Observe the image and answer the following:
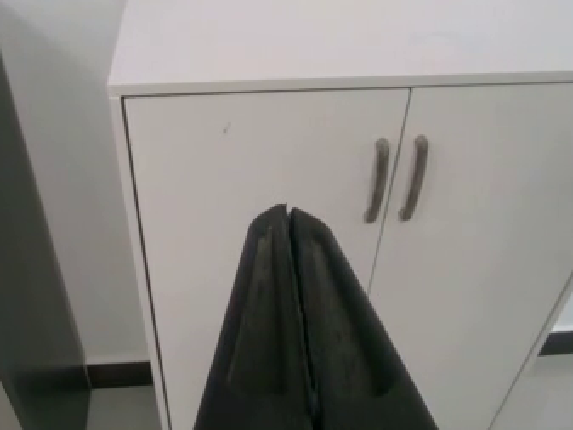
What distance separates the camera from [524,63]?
525 mm

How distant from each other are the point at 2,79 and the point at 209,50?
32.5 cm

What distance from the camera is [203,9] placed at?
621mm

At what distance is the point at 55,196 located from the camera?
0.819 metres

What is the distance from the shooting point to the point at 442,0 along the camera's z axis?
0.653 meters

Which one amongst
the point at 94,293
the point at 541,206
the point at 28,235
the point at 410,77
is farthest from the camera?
the point at 94,293

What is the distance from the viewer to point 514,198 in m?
0.590

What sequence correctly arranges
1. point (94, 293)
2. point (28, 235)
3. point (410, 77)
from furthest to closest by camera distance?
1. point (94, 293)
2. point (28, 235)
3. point (410, 77)

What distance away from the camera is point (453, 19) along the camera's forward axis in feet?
1.998

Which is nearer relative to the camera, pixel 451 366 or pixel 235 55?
pixel 235 55

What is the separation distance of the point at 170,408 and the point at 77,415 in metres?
0.331

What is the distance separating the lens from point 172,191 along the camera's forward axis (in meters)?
0.526

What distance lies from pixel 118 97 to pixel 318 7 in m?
0.273

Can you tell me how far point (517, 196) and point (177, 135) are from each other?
13.65 inches

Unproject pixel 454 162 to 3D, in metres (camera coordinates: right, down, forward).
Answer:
(0.158, -0.049, 0.554)

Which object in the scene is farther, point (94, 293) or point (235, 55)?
point (94, 293)

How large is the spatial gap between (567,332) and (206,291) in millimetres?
929

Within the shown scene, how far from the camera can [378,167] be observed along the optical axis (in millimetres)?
541

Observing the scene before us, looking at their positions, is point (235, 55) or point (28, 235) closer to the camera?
point (235, 55)

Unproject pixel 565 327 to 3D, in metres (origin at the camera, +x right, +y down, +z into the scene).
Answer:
(0.586, 0.239, 1.226)

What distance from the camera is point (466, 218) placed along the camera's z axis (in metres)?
0.599

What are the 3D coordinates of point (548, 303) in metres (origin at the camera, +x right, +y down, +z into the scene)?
(0.310, 0.107, 0.691)

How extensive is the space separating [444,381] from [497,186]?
1.058 ft
